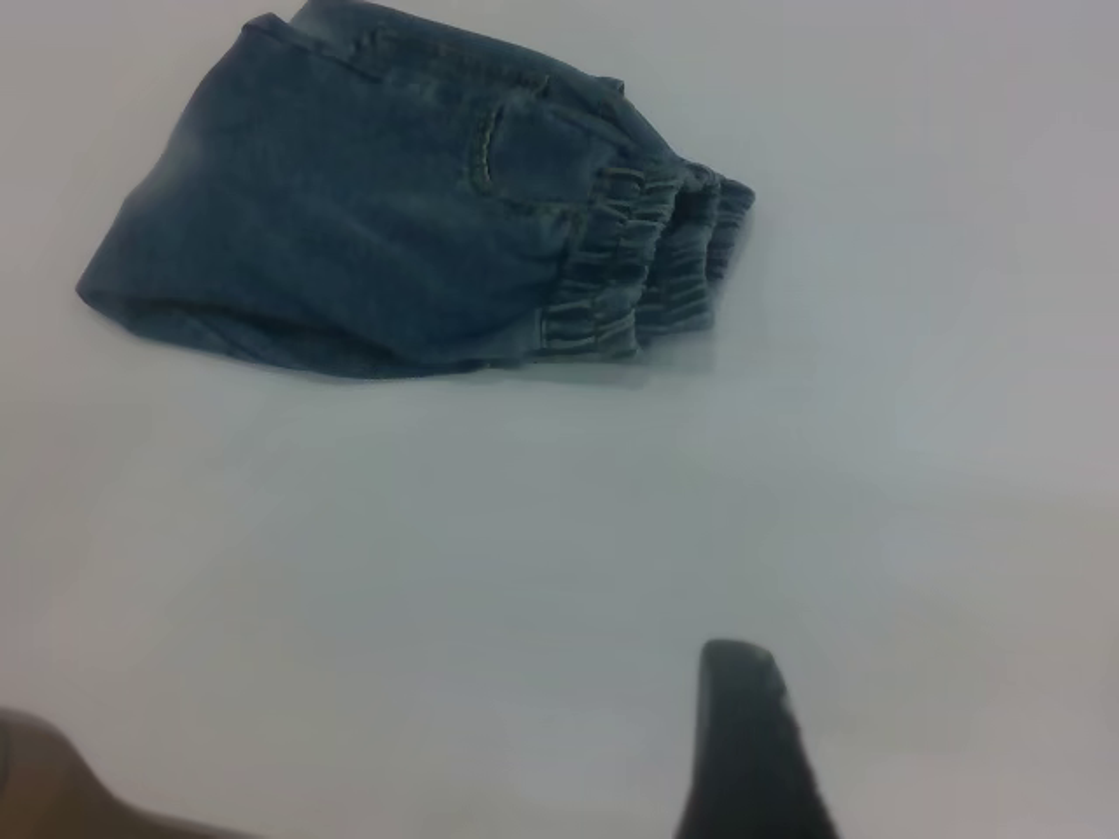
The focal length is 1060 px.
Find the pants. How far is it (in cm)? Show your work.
Location: (387, 229)
Endpoints: (168, 144), (713, 302)
Size in the image = √((713 − 168)² + (302 − 144)²) = 567 px
Real size ≈ 31.2 cm
Distance from the camera = focal length × real size / size in the image = 1060 × 31.2 / 567 = 58.3 cm
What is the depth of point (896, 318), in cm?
52.2
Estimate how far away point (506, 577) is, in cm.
44.7
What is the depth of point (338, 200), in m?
0.55
